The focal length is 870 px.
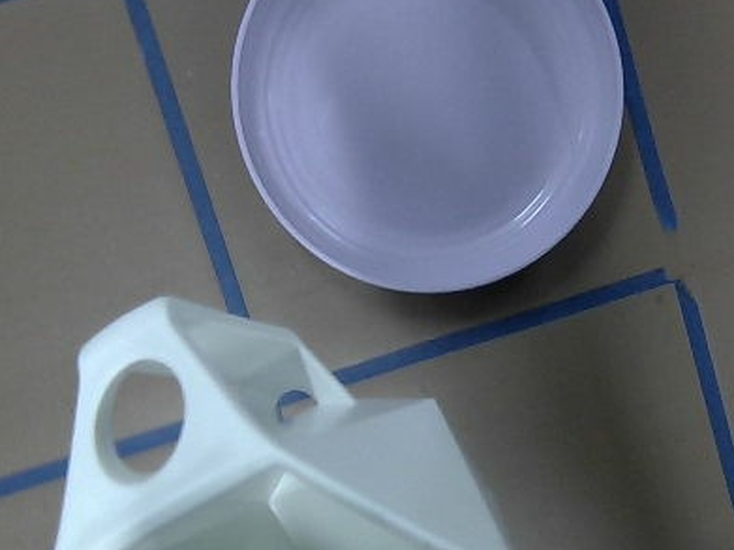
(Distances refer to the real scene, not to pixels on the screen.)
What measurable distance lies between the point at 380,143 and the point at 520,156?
0.075 metres

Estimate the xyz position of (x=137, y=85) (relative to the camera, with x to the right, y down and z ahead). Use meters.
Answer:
(-0.117, -0.097, 0.465)

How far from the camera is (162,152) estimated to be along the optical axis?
468 millimetres

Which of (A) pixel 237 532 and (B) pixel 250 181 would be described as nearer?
(A) pixel 237 532

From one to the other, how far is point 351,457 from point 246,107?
0.306 meters

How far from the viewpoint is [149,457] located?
0.480 m

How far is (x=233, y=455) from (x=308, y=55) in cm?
32.7

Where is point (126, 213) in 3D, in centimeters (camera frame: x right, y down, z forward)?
(-12.4, -3.2, 47.0)

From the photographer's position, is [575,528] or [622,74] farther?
[575,528]

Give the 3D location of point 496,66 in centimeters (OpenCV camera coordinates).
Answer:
(6.9, -11.0, 46.0)

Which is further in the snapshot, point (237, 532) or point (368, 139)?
point (368, 139)

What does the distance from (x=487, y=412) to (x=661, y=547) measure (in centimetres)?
13.2

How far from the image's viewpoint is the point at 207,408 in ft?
0.562

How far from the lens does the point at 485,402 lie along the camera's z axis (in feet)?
1.572

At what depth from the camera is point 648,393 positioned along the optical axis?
47.9 centimetres

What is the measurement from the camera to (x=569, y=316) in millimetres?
475

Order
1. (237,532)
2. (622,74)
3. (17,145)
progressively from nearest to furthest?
(237,532), (622,74), (17,145)

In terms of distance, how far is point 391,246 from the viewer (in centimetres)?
46.2

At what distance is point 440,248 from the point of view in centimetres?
46.3

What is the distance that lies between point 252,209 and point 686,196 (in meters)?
0.238

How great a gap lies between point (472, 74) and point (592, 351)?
6.54 inches

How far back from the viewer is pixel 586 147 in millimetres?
453

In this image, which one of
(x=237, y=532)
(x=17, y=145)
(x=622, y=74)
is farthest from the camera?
(x=17, y=145)
